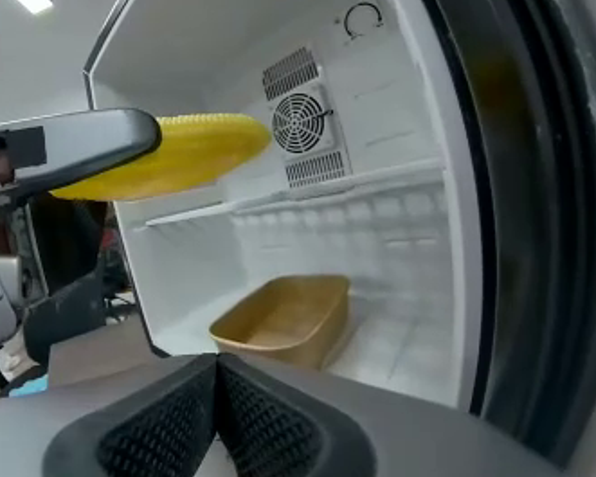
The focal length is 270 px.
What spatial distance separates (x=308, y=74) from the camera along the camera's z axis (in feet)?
1.112

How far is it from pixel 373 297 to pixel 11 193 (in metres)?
0.387

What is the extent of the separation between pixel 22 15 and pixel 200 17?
121.29 inches

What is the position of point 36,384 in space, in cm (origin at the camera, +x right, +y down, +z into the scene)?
(-95.9, 62.1, 68.7)

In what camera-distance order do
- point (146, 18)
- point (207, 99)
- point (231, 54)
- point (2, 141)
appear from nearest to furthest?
point (2, 141) → point (146, 18) → point (231, 54) → point (207, 99)

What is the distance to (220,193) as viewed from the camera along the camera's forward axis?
46.4 cm

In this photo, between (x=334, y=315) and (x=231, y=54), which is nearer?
(x=334, y=315)

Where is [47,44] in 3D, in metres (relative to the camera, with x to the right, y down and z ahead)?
(-2.568, -2.131, 1.667)

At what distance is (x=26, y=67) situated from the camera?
5.404 ft

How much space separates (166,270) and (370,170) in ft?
1.042

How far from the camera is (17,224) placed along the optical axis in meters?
0.111

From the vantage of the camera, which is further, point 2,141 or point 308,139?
point 308,139

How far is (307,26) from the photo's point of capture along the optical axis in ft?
1.030

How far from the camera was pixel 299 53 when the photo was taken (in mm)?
333

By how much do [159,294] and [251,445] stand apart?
0.334 metres

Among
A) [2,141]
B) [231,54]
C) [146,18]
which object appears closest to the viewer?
[2,141]

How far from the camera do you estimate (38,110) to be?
1938 mm

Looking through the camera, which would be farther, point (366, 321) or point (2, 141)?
point (366, 321)

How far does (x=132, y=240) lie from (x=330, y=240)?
281 millimetres

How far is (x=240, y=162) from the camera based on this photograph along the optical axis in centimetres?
18.7

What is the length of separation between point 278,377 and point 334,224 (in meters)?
0.305

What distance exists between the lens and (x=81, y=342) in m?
0.471

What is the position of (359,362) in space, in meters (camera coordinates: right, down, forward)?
(0.064, 0.122, 0.270)
